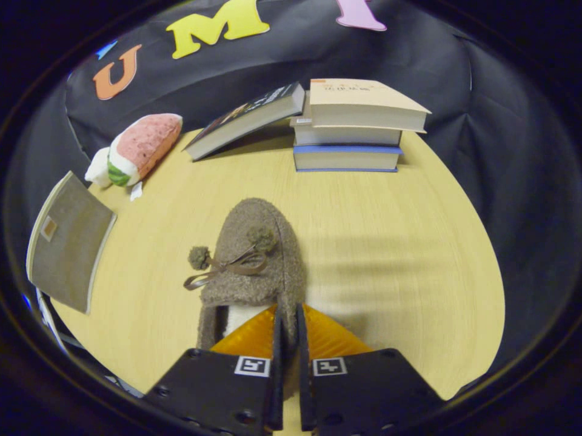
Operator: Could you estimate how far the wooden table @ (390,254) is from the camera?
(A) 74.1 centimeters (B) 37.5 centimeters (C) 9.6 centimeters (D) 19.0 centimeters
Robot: (D)
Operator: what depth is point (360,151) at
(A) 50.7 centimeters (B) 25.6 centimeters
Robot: (B)
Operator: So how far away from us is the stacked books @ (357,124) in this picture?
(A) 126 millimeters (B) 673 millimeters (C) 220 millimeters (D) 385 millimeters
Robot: (C)
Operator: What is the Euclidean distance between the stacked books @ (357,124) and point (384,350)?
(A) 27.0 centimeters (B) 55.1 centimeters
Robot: (A)
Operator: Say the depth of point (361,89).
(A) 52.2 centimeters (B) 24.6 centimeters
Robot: (B)
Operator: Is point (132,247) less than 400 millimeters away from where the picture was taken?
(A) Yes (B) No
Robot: (A)
